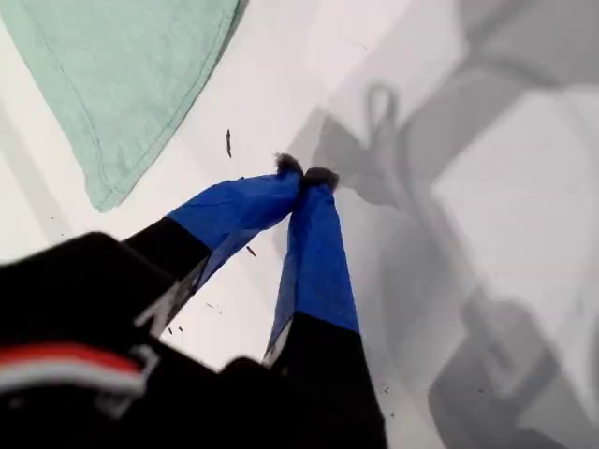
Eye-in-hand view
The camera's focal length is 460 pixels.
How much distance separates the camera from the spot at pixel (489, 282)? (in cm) 16.2 cm
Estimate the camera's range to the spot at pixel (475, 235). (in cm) 16.0 cm
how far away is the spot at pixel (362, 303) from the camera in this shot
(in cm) 19.6 cm
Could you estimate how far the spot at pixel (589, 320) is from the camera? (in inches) 5.8 in
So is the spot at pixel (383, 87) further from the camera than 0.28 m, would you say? no
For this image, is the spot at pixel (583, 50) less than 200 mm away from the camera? yes
